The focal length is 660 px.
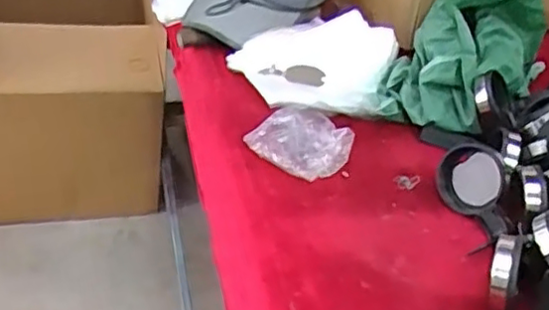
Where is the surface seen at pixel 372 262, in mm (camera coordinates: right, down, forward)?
(91, 101, 625)

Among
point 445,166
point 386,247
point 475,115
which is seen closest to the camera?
point 386,247

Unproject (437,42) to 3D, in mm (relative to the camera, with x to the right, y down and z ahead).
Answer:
(198, -138, 816)

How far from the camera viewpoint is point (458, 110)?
2.641 feet

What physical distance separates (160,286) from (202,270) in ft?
0.40

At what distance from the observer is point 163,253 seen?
1.73 m

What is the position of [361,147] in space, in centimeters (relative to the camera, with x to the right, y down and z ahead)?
(10.1, -0.9, 77.5)

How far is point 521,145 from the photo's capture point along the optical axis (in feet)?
2.35

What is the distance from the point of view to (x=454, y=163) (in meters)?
0.71

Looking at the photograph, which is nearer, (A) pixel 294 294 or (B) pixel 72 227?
(A) pixel 294 294

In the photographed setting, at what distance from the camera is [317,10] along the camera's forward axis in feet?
3.60

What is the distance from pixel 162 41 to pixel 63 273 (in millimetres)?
663

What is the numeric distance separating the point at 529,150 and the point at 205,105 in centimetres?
47.9

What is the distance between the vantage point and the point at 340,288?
58.9 centimetres

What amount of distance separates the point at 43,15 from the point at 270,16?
5.654 feet

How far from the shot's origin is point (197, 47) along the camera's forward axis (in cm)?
98.2

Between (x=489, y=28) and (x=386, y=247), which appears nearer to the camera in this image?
(x=386, y=247)

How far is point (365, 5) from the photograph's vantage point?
995 mm

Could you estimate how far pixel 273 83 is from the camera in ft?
2.83

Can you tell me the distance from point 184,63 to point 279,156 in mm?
434

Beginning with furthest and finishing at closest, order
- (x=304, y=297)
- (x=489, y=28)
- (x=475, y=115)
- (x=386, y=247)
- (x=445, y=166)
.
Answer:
(x=489, y=28), (x=475, y=115), (x=445, y=166), (x=386, y=247), (x=304, y=297)

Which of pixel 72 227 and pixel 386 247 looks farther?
pixel 72 227

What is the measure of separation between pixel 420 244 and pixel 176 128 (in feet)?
4.87
